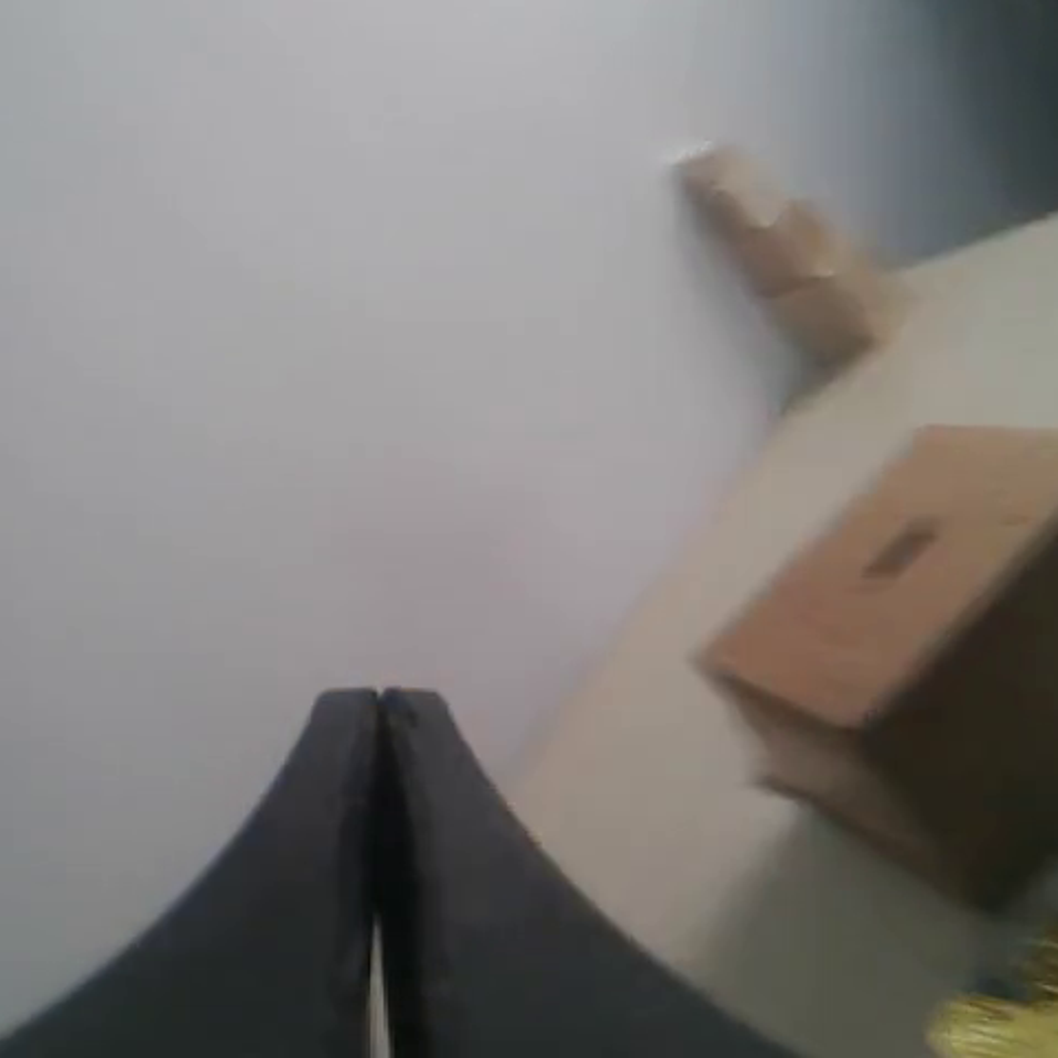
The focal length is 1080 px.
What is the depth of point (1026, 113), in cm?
123.0
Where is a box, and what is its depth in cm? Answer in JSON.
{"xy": [904, 671], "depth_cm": 44.7}
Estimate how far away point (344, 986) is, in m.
0.07
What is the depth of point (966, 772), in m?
0.45
